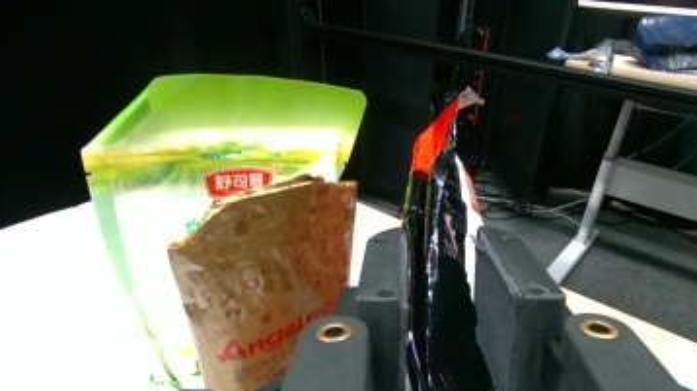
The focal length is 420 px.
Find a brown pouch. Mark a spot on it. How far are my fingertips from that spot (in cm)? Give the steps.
Where the fingertips would meet: pixel (437, 258), depth ≈ 11.2 cm
Brown pouch: pixel (265, 292), depth ≈ 19.2 cm
Forward = object depth - fingertip depth = 19.2 - 11.2 = 8.0 cm
Right of the fingertips ≈ -7.2 cm
Down from the fingertips ≈ 2.0 cm
Straight-line distance = √(forward² + right² + down²) = √(8.0² + (-7.2)² + 2.0²) = 10.9 cm
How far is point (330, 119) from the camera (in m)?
0.279
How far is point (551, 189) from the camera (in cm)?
205.5
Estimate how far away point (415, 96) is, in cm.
152.8
